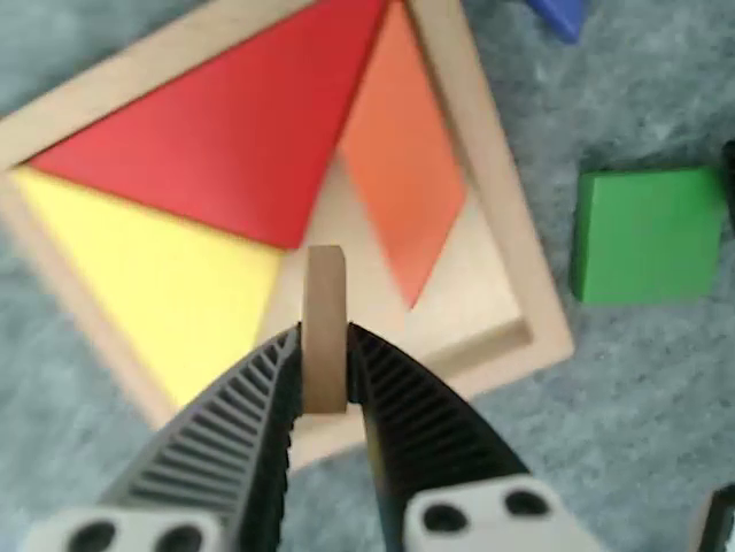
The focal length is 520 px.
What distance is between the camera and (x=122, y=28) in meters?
0.115

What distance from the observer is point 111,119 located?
0.114 metres

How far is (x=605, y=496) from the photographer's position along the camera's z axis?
16.7cm

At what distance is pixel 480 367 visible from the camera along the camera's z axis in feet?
0.440

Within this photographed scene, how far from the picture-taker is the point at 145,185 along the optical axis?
11.9cm

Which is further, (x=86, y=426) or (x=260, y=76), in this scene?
(x=86, y=426)

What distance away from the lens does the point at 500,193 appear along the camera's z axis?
0.380 feet

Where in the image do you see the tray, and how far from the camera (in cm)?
(516, 230), 11.9 cm

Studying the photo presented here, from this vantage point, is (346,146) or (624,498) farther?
(624,498)

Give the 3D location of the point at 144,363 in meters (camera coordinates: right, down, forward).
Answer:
(-0.056, 0.025, 0.138)

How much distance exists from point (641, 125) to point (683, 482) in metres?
0.116

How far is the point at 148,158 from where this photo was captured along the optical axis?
11.6 cm

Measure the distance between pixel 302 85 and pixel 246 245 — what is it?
0.129 ft

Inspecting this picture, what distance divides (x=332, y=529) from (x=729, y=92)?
16.5cm

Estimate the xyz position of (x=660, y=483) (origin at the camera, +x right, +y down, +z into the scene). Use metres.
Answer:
(0.096, 0.067, 0.164)

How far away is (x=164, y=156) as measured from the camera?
0.116 meters

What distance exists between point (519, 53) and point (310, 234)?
6.1cm

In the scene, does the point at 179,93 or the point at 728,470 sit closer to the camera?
the point at 179,93
